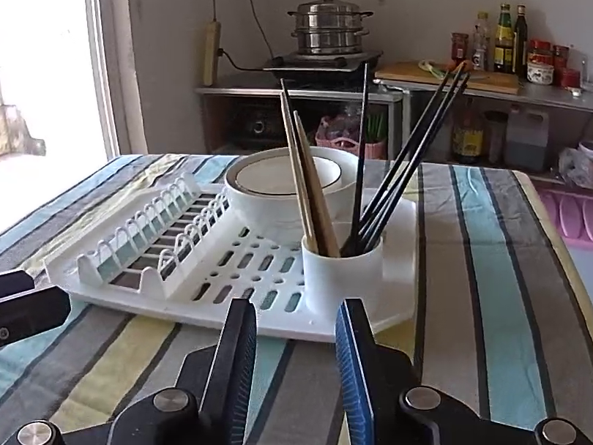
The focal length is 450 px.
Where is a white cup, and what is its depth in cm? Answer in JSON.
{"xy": [329, 279], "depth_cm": 34.9}
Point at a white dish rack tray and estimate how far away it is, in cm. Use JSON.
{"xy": [175, 256], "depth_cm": 46.5}
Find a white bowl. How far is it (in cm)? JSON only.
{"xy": [272, 216], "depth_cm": 44.3}
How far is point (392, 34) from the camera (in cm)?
165.1
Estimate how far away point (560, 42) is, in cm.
135.5
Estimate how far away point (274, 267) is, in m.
0.45
